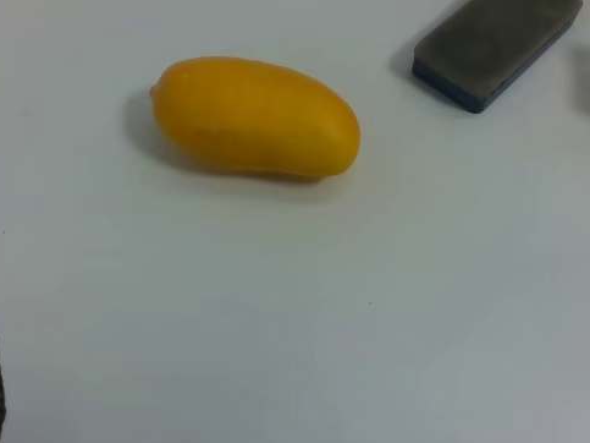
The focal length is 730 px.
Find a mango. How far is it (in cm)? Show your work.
Pixel: (255, 118)
Edge pixels: (152, 108), (358, 127)
Size in the image = √((358 − 152)² + (127 − 108)²) = 207 px
Real size ≈ 8.6 cm
Distance = focal length × real size / size in the image = 730 × 8.6 / 207 = 30.3 cm
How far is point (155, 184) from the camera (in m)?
0.329
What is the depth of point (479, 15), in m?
0.359
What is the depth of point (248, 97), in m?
0.294
